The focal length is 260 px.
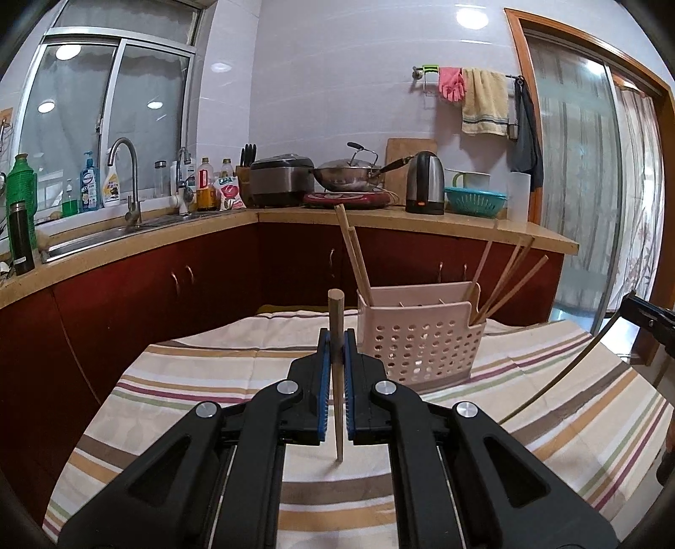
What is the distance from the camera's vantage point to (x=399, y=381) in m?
0.321

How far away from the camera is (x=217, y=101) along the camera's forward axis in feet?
3.951

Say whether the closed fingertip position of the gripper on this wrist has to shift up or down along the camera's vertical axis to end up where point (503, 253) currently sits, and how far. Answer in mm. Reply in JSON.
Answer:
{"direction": "up", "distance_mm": 90}

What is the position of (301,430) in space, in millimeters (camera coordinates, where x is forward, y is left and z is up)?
(65, 10, -45)

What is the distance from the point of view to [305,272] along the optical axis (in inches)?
37.22

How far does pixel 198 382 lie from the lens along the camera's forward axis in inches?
13.19

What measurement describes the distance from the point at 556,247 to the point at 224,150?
5.543ft

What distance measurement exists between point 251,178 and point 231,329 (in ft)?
2.559

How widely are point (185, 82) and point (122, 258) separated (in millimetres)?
1327

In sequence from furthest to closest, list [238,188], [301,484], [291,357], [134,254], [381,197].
1. [238,188]
2. [381,197]
3. [134,254]
4. [291,357]
5. [301,484]

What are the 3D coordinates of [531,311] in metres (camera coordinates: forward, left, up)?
(0.647, -0.612, -0.124)

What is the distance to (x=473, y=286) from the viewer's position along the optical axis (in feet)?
1.142

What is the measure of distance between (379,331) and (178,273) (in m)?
0.628

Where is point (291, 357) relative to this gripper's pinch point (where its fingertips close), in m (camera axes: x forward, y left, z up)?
(0.286, 0.077, -0.107)

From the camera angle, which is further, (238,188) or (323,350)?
(238,188)

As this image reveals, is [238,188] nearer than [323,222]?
No

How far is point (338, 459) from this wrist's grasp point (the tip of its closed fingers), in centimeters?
19.5

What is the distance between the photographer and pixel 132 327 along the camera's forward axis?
1.680 ft

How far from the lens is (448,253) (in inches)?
28.13

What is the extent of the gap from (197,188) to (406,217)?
0.985m

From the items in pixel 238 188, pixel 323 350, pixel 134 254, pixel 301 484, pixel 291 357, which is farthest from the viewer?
pixel 238 188

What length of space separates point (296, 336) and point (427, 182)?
66.6cm

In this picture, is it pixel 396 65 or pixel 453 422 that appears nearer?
pixel 453 422

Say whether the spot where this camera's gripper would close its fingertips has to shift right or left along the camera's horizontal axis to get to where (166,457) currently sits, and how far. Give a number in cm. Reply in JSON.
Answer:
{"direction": "left", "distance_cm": 4.6}

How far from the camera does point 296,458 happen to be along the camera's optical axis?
23.3 centimetres

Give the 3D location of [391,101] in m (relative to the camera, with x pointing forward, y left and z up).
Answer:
(1.124, -0.280, 0.888)

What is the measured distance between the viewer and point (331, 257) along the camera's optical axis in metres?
0.882
